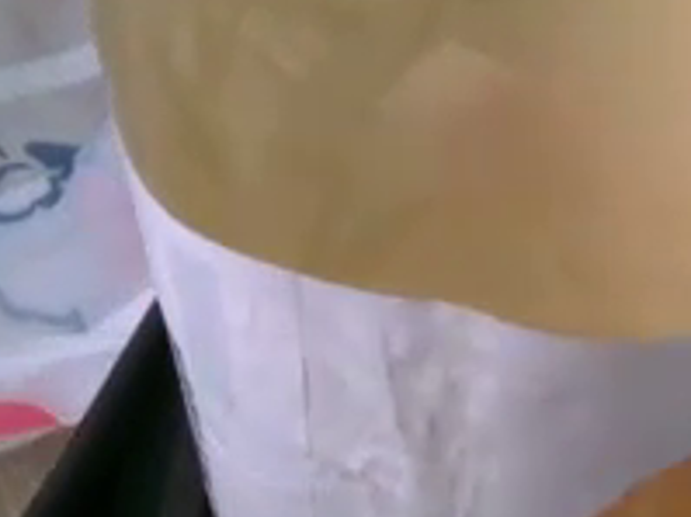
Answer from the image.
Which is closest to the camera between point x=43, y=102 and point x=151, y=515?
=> point x=151, y=515
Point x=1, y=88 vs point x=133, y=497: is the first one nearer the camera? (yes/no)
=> No.
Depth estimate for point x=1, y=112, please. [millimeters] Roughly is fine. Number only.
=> 280
